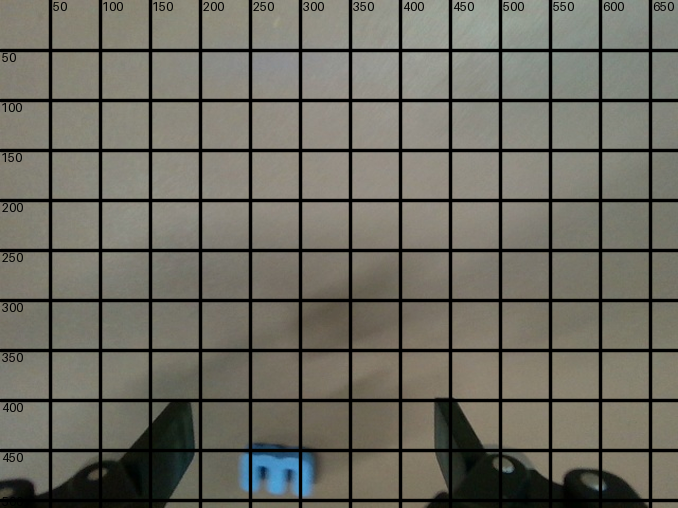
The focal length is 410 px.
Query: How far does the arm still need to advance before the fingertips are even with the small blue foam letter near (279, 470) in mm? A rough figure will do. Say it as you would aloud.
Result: thirty-nine millimetres
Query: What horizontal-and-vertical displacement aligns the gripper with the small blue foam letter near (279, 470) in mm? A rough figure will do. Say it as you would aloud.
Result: twenty-one millimetres left, fifty-five millimetres down
